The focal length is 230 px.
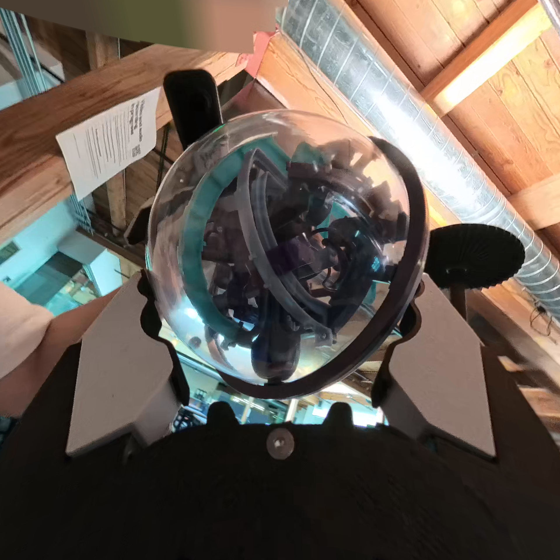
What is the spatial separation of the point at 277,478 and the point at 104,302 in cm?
32.0

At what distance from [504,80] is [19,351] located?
2633 mm

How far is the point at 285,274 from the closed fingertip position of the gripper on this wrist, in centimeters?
5.8

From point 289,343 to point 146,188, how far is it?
4602mm

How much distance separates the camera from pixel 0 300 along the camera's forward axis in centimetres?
23.5

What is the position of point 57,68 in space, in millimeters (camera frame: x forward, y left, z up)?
(2622, 2485, 2358)

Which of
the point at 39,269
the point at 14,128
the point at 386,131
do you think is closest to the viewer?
the point at 14,128

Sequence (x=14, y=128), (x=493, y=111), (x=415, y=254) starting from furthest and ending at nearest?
(x=493, y=111), (x=14, y=128), (x=415, y=254)

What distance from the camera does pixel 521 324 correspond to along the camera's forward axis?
250.3cm

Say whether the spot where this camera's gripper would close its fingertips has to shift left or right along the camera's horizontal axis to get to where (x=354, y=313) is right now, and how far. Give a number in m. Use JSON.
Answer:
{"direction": "right", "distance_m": 0.030}

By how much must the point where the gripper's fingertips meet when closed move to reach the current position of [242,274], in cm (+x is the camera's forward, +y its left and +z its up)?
(-5.3, 1.6, -1.2)

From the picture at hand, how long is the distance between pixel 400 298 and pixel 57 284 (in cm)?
626.3

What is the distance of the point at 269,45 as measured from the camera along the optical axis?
4.692 feet

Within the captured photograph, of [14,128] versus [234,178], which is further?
[14,128]

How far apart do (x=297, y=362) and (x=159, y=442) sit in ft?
0.195

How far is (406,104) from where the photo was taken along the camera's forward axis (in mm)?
1251

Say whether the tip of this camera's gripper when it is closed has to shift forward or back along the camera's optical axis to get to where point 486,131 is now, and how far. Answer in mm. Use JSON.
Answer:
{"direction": "forward", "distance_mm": 1669}

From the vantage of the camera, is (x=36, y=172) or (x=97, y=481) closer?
(x=97, y=481)

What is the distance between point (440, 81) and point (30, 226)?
214.90 inches

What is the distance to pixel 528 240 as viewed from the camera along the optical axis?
160.7cm

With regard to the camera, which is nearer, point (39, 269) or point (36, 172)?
point (36, 172)

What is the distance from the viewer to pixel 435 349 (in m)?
0.076

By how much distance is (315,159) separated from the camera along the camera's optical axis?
108 mm

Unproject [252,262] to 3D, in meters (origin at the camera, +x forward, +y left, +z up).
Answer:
(0.098, 0.012, 0.007)

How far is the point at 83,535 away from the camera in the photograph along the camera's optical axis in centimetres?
3.8

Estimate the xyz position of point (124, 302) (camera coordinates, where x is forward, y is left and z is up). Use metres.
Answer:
(0.094, 0.062, -0.009)

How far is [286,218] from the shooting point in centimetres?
10.1
